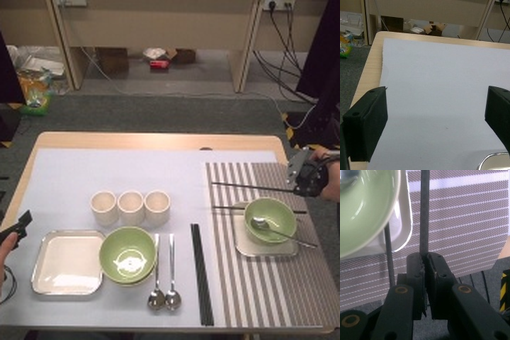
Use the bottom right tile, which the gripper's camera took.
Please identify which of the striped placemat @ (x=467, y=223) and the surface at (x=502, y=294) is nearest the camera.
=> The striped placemat @ (x=467, y=223).
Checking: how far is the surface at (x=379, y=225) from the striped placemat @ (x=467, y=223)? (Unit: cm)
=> 14.2 cm.
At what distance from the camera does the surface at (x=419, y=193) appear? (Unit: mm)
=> 185 mm.
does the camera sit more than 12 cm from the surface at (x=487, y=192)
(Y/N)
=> Y.
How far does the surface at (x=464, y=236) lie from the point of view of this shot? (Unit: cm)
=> 22.1 cm.
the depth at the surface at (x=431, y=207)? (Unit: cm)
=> 19.4 cm.
